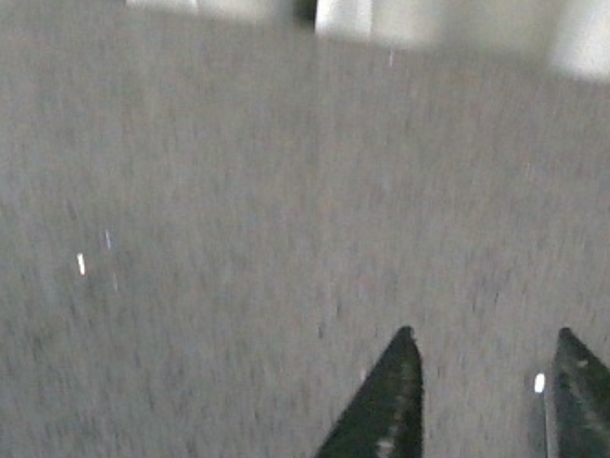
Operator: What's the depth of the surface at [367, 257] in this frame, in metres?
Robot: It's roughly 0.349 m from the lens.
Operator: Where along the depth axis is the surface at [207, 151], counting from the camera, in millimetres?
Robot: It's about 395 mm away.
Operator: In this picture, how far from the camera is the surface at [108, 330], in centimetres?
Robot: It's 31.9 cm away.
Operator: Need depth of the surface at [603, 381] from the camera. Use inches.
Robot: The depth is 3.2 in.
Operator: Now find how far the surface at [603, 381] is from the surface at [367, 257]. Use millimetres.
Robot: Somewhere around 268 mm.
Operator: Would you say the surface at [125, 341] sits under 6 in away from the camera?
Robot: No
